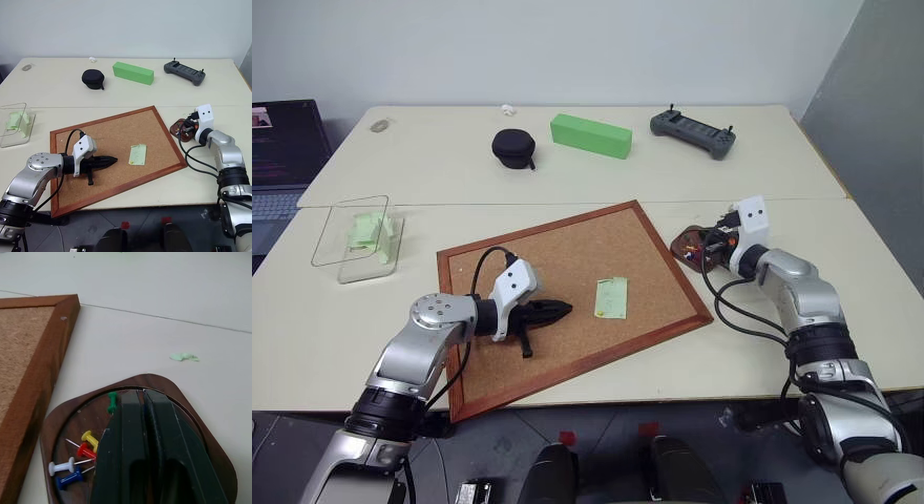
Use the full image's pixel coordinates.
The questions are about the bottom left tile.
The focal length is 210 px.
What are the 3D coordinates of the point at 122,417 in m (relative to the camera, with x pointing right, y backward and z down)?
(-0.001, -0.071, 0.014)

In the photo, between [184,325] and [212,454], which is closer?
[212,454]

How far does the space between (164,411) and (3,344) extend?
161 mm

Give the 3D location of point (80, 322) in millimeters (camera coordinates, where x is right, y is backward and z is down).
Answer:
(-46, -208, -57)

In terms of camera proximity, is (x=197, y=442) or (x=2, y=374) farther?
(x=2, y=374)

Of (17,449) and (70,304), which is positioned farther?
(70,304)

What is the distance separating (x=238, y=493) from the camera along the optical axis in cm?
10.3

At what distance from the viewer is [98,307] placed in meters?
0.23

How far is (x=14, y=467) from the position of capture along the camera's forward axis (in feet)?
0.35

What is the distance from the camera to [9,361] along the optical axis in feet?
0.52

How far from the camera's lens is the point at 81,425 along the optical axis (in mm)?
124

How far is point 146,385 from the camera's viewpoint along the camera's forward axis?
142 millimetres

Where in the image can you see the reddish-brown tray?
[201,433]

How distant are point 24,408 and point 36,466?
36 millimetres

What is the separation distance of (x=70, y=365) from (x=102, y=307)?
0.09m

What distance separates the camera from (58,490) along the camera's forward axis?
103 mm

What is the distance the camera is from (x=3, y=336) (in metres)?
0.18

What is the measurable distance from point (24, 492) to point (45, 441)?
0.091ft
